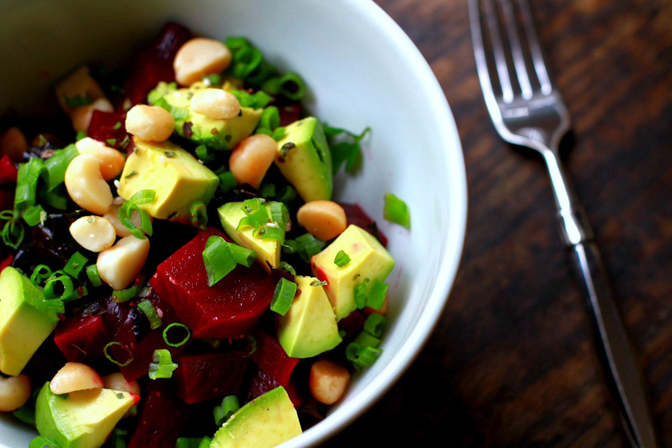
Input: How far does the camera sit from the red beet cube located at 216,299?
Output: 17.0 cm
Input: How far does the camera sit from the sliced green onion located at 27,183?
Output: 18.3 cm
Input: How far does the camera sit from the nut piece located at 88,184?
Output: 17.5 cm
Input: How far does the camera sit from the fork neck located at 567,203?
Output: 24.6 cm
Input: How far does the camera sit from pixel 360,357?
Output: 18.0 cm
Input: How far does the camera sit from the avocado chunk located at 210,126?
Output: 18.3 cm
